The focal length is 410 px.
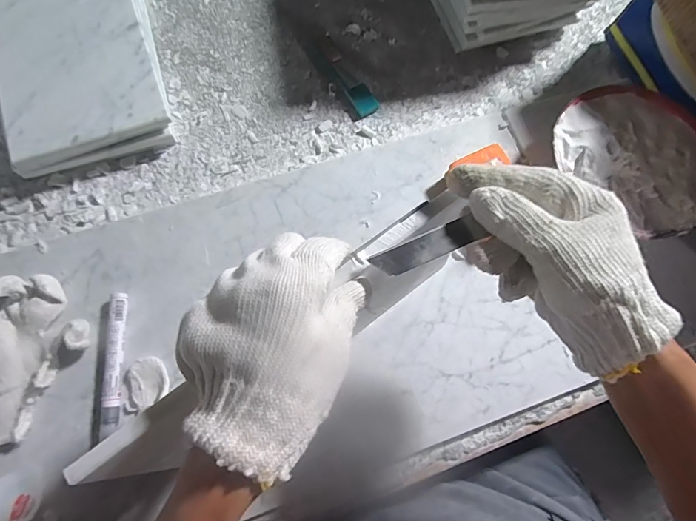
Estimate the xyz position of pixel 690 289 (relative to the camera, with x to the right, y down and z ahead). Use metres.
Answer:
(0.354, 0.030, 0.426)

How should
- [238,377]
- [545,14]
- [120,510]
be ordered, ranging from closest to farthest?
[238,377] → [120,510] → [545,14]

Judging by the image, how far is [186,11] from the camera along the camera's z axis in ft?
1.690

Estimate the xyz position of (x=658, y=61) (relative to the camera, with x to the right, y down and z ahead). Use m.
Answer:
(0.346, -0.222, 0.459)

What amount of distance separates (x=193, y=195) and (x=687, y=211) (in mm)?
490

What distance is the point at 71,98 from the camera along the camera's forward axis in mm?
414

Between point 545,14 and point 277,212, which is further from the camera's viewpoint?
point 545,14

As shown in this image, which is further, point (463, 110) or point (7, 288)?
point (463, 110)

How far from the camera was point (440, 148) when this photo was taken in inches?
18.18

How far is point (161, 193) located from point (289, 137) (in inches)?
6.00

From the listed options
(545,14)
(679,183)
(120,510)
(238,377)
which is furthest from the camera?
(545,14)

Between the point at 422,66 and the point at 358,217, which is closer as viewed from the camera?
the point at 358,217

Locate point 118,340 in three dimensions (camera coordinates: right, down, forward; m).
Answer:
(-0.209, 0.073, 0.377)

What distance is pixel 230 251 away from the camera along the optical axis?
0.418 m

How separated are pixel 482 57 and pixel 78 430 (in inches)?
23.17

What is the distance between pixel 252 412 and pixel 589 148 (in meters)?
0.402

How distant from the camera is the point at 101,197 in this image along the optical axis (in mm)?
439

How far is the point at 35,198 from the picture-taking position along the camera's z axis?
1.424 feet

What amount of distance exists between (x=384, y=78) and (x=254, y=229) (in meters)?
0.246

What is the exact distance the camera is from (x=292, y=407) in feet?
0.641

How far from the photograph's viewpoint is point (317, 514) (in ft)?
1.214

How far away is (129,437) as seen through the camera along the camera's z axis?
0.228 m

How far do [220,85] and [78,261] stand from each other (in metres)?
0.249
